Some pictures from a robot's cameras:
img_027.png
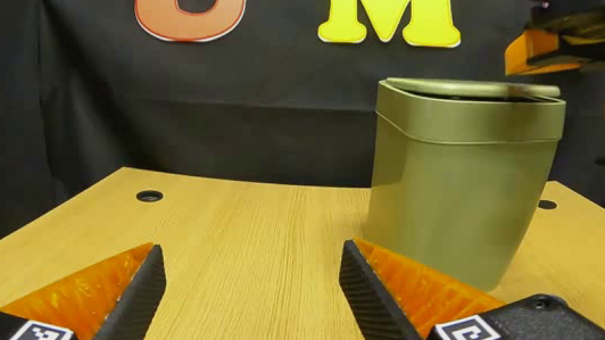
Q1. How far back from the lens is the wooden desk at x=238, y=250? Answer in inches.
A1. 19.6 inches

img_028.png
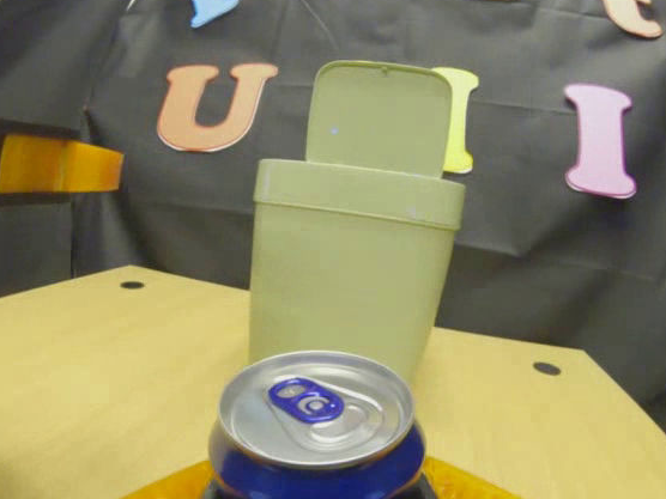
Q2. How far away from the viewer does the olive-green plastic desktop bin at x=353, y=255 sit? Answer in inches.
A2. 13.6 inches

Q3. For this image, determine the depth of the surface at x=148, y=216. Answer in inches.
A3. 36.4 inches

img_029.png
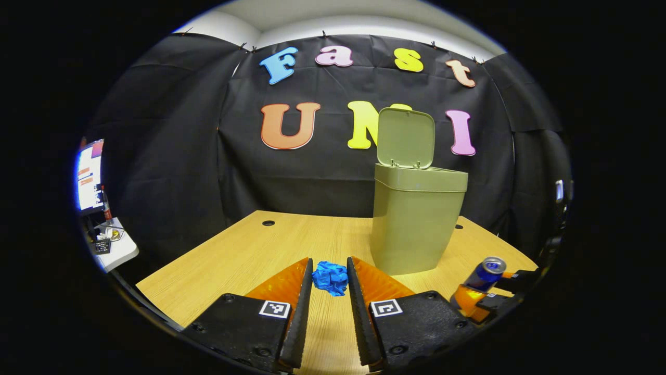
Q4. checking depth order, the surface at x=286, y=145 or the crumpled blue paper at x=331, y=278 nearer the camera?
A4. the crumpled blue paper at x=331, y=278

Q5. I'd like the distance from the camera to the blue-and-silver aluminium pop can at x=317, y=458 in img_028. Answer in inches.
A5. 3.2 inches

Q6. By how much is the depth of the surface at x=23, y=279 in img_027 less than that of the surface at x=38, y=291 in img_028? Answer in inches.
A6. 12.2 inches

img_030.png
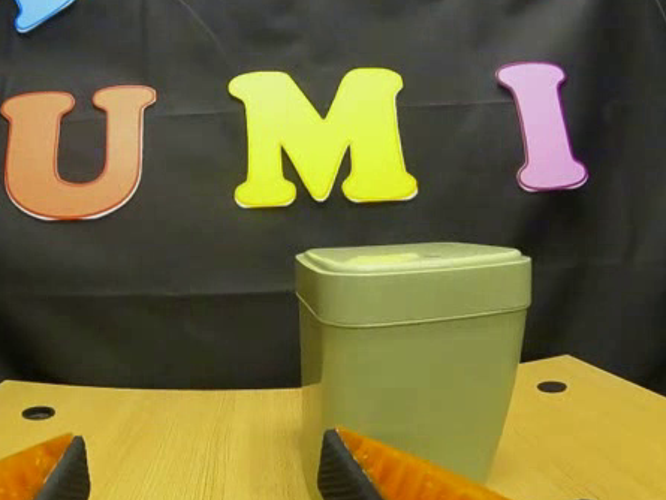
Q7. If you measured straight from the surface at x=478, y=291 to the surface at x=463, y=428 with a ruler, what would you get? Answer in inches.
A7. 5.3 inches

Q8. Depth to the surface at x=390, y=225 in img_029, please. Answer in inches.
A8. 11.5 inches

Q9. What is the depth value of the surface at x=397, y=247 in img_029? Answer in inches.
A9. 11.7 inches

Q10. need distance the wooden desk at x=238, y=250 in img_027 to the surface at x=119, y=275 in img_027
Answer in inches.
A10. 15.4 inches

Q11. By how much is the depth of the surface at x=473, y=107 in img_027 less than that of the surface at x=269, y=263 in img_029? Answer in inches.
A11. 2.6 inches

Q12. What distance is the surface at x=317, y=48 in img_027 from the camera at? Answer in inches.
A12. 29.3 inches

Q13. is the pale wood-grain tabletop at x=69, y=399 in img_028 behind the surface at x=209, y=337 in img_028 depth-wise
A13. no

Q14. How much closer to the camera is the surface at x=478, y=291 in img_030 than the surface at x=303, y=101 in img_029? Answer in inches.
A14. 13.8 inches

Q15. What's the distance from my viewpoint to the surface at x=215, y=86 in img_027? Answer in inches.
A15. 29.3 inches

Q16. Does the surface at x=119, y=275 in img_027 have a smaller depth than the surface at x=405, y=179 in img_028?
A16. yes

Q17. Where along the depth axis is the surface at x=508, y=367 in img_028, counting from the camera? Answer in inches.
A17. 22.4 inches

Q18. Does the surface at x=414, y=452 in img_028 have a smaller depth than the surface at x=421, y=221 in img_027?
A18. yes

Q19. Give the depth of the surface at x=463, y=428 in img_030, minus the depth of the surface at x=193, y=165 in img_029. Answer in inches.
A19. -7.6 inches

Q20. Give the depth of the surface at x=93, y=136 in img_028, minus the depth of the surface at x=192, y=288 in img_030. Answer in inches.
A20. 5.5 inches

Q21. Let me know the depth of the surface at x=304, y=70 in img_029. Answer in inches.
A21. 26.5 inches

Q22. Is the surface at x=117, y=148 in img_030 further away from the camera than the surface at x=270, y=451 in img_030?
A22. yes

